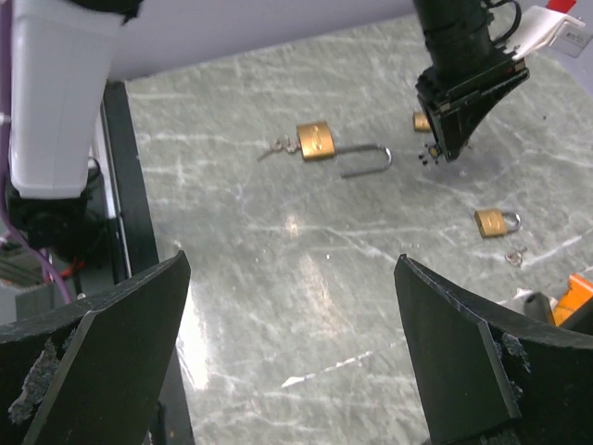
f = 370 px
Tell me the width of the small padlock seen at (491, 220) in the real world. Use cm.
3.6
